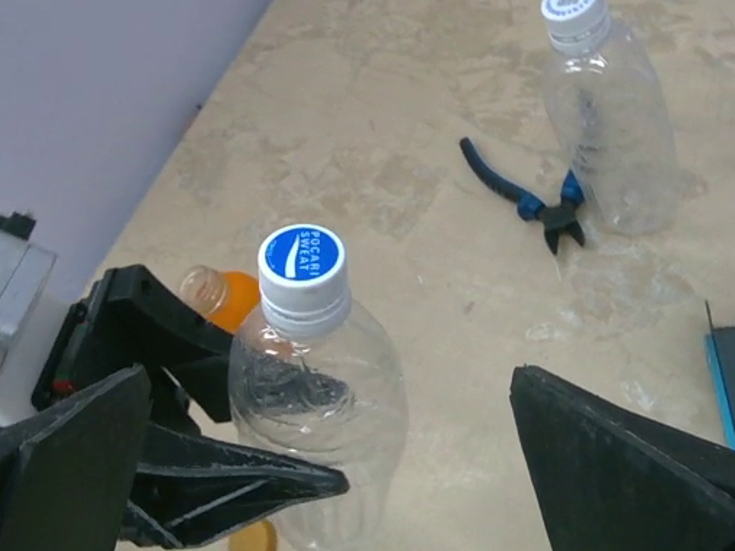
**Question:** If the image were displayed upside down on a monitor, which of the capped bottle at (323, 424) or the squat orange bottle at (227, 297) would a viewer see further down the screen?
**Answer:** The squat orange bottle.

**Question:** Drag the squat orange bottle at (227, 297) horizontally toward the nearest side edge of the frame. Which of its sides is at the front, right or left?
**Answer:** Left.

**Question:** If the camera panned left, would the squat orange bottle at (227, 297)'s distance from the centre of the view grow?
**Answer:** No.

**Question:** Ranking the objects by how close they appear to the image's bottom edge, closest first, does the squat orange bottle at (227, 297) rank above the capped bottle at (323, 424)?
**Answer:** No.

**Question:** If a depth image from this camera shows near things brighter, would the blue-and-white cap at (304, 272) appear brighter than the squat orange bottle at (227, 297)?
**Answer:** Yes.

